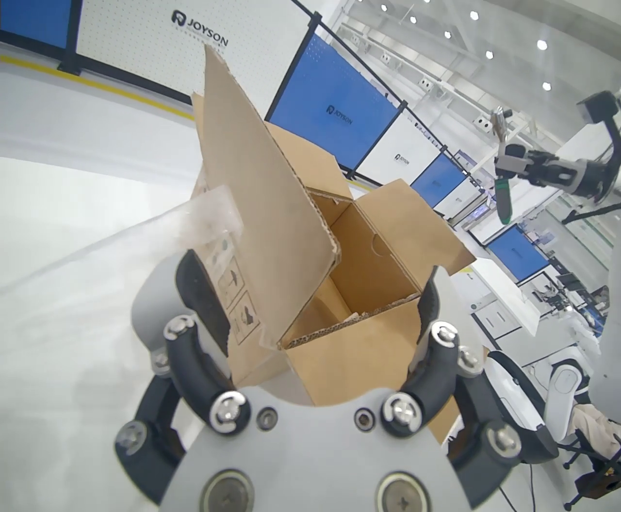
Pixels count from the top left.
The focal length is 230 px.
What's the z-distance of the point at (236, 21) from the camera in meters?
About 1.62 m
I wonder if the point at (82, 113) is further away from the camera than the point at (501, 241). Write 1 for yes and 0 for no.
0
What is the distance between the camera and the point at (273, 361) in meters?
About 0.18 m
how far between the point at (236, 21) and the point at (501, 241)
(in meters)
About 6.43 m
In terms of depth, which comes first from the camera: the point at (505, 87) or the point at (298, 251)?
The point at (298, 251)
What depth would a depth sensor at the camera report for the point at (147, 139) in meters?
About 1.45 m
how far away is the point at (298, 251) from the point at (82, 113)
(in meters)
About 1.98 m
